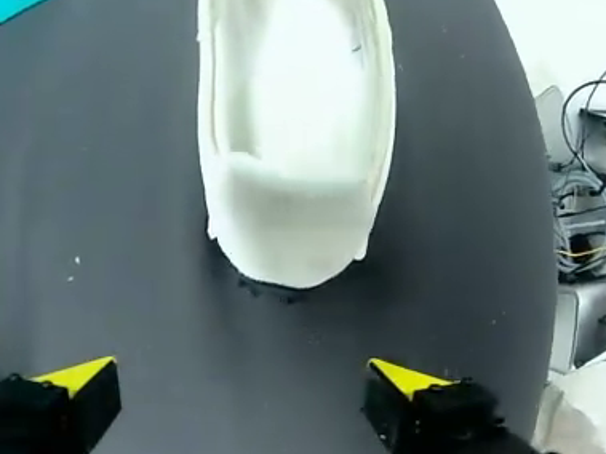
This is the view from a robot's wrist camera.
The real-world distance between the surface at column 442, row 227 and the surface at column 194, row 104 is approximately eighteen centimetres.
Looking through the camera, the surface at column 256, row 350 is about nineteen centimetres away.
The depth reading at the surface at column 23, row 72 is twenty-two centimetres.
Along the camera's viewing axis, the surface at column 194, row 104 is twenty-one centimetres out.
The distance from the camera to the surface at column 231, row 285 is nineteen centimetres.
